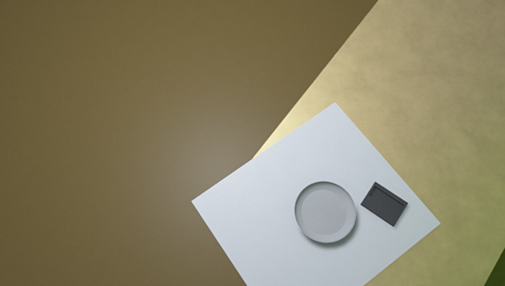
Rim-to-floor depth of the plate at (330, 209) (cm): 1.6
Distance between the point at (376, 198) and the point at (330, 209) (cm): 13.3
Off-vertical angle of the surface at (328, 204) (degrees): 90
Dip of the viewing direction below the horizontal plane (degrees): 71
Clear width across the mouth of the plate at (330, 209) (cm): 16.4
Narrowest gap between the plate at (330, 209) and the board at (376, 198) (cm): 2.3
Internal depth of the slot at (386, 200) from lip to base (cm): 0.7
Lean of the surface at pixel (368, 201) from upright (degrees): 90
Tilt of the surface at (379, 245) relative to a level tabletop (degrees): 0
